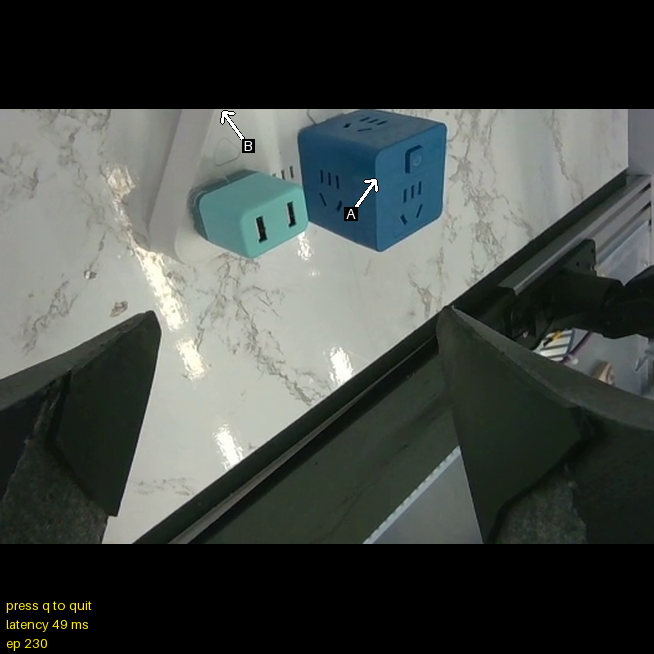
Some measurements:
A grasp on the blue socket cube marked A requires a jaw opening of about 3.2 inches.
